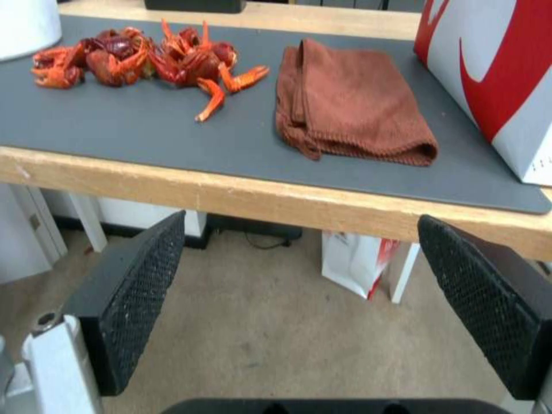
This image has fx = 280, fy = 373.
The range from the camera to the point at (x=208, y=189) is 22 cm.
Along the camera's viewing axis, the point at (x=386, y=203) is 20 cm out.
The Euclidean distance from the point at (x=246, y=297) to the point at (x=179, y=194) measures 85 cm.
The camera sees the point at (x=157, y=245) at a depth of 10 cm.
Taking depth into account, the point at (x=157, y=245) and the point at (x=386, y=203) are 16 cm apart.
Looking through the camera, the point at (x=179, y=194) is about 22 cm away.
Comparing how far the point at (x=478, y=180) and the point at (x=246, y=297) are from the camera, the farther is the point at (x=246, y=297).
The depth of the point at (x=395, y=232) is 21 cm.
